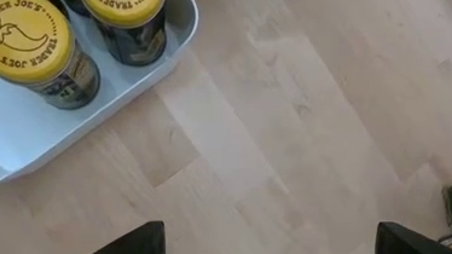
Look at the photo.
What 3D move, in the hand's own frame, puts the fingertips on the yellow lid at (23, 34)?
12.5 cm left, then 5.0 cm up, then 12.6 cm forward
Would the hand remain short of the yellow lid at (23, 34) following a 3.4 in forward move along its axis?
yes
